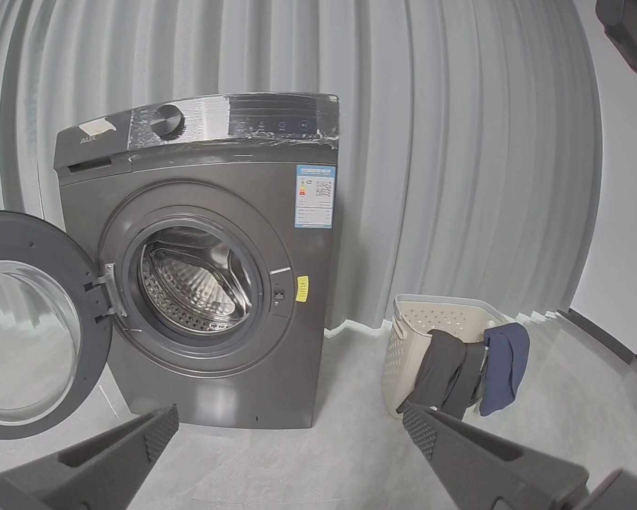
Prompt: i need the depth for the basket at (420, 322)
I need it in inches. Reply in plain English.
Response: Somewhere near 32.5 in.

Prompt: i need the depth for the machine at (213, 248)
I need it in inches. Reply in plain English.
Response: Somewhere near 27.7 in.

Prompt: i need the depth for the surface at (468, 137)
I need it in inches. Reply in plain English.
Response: Somewhere near 39.7 in.

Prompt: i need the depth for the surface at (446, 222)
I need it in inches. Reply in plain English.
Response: Somewhere near 45.0 in.

